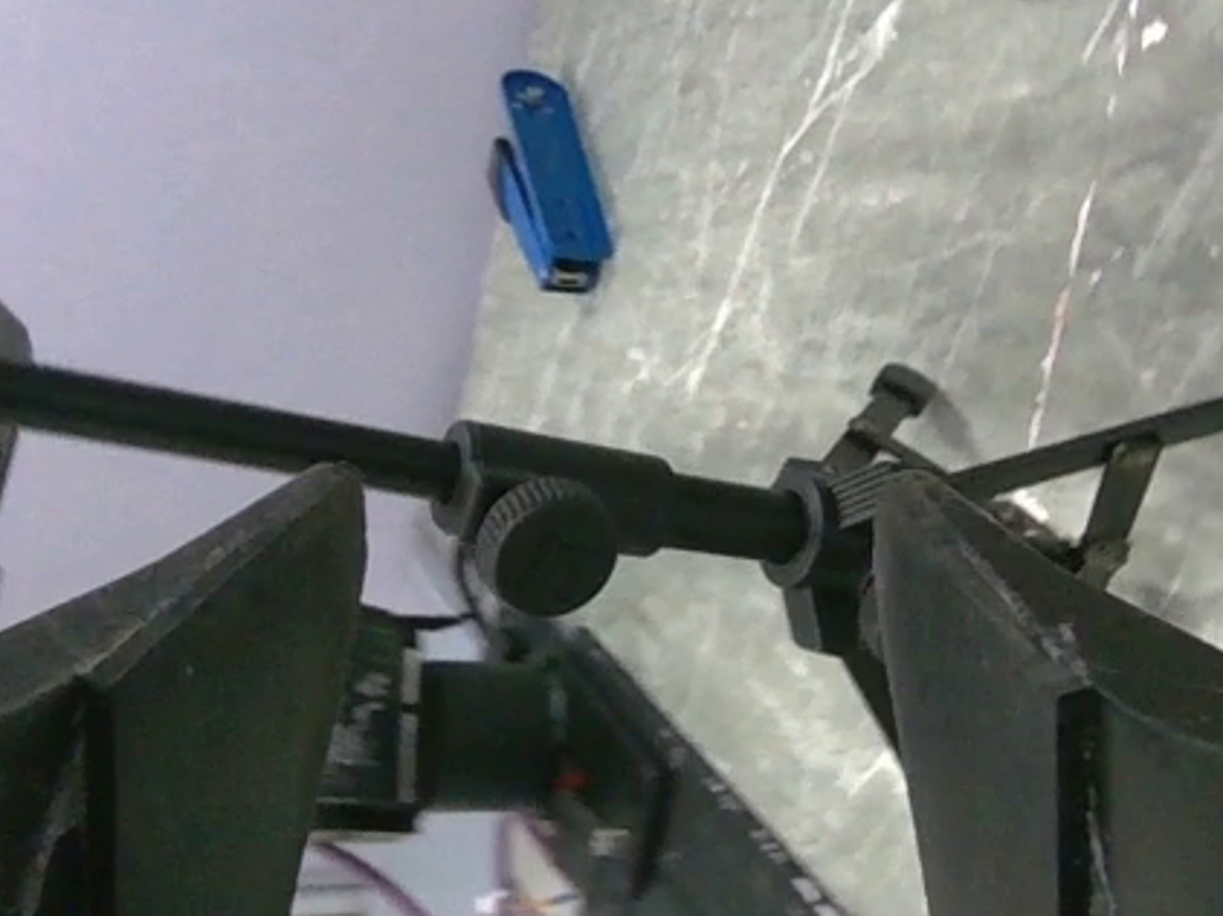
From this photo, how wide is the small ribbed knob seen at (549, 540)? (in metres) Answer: 0.022
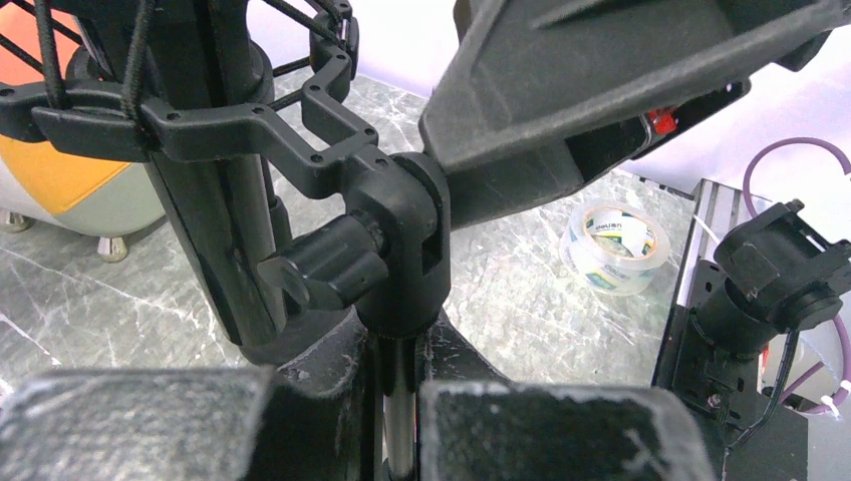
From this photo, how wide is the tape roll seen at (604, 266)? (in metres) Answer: 0.099
